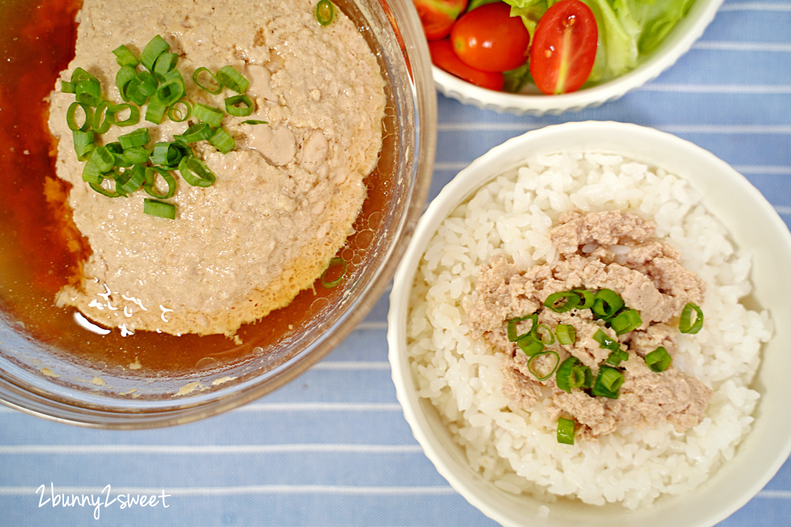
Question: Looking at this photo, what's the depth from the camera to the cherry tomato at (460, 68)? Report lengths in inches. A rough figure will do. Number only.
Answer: 7

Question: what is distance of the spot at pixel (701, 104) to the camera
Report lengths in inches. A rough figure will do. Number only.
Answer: 7

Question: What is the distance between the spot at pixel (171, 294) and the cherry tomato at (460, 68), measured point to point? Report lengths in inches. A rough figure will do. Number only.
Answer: 4

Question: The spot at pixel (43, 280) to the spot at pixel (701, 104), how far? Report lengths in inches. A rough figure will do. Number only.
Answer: 8

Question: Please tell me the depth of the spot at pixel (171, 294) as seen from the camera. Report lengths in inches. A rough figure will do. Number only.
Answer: 6

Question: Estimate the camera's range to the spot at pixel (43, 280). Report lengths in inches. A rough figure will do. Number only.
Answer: 6

